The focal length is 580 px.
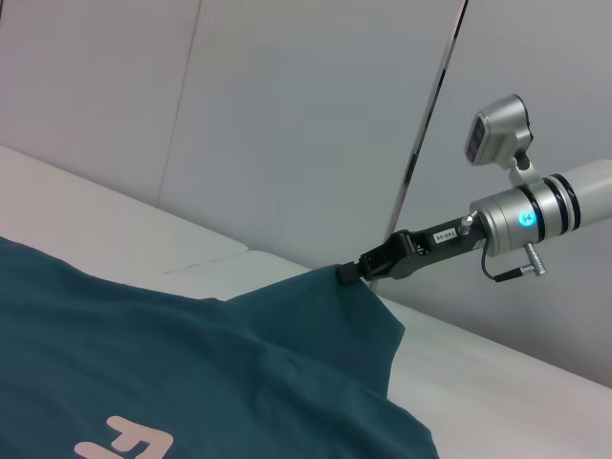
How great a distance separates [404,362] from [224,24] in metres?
0.554

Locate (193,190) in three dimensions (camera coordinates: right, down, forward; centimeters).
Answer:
(-16.7, -6.7, 91.6)

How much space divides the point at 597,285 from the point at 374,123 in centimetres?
34.8

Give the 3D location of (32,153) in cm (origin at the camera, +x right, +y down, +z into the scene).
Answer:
(-46.3, -13.9, 102.1)

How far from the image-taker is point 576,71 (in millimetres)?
704

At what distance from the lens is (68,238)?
0.693 meters

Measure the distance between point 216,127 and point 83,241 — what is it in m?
0.286

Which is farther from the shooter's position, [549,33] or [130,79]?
[130,79]

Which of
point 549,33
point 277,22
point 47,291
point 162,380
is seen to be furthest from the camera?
point 277,22

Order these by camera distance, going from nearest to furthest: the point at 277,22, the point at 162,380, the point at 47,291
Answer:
1. the point at 162,380
2. the point at 47,291
3. the point at 277,22

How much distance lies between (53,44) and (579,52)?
2.611 feet

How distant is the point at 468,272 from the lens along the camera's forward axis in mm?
777

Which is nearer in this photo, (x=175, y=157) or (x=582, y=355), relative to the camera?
(x=582, y=355)

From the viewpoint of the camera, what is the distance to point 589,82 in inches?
27.57

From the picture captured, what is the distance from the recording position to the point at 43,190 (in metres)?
0.854

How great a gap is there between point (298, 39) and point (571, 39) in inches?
13.73

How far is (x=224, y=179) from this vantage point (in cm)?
89.3

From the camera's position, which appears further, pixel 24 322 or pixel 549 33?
pixel 549 33

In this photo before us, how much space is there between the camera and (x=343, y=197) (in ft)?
2.711

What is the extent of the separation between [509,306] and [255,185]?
393 mm

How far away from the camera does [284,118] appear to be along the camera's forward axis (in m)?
0.844

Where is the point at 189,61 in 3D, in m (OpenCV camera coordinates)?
(-0.166, -0.261, 0.888)

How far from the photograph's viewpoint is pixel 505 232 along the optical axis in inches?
20.63
